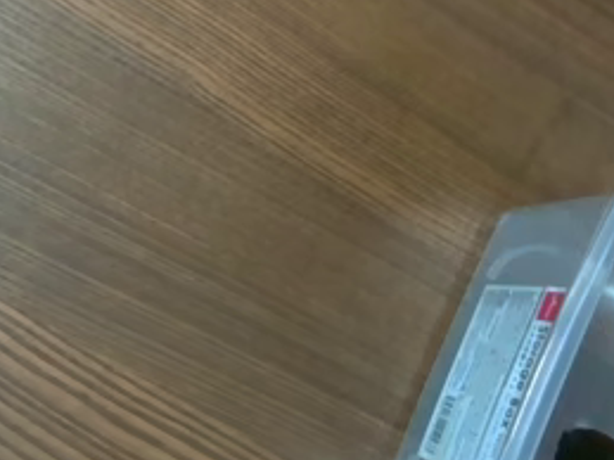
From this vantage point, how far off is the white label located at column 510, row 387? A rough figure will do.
30 cm.
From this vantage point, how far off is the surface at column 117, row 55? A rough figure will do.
33 cm.
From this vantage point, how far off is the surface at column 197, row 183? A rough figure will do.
34 cm.
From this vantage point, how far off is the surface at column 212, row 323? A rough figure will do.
34 cm.
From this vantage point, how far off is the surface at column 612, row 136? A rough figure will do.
40 cm.
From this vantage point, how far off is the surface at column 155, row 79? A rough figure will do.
33 cm.
